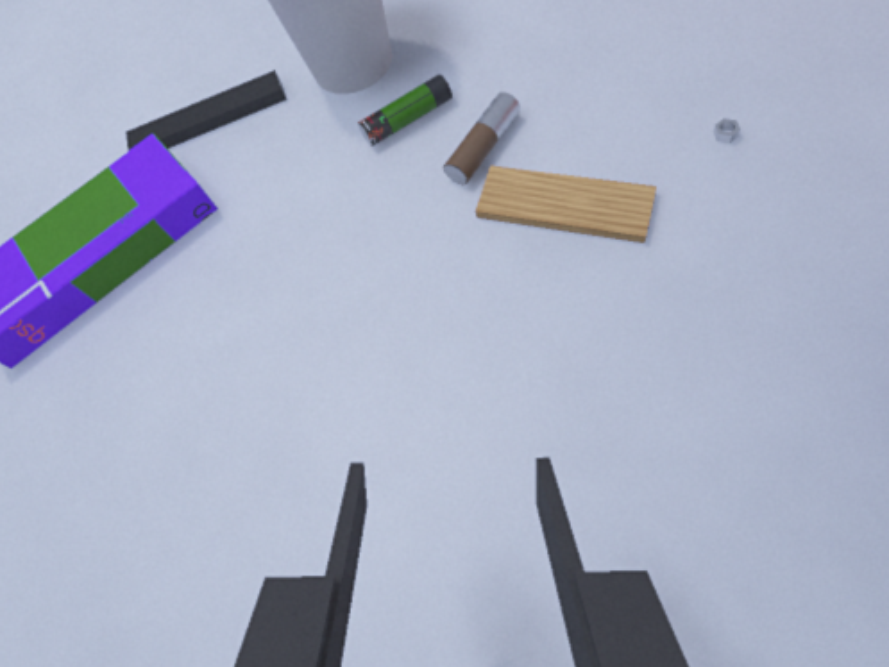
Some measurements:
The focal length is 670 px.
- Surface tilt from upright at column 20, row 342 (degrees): 0
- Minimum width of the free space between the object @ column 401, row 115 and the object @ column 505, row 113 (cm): 2.3
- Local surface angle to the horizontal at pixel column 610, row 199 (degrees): 0
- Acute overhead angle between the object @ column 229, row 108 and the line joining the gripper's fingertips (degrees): 18
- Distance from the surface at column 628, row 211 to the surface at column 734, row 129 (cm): 6.6
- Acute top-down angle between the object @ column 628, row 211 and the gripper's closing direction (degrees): 19
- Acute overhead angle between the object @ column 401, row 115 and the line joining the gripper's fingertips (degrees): 30
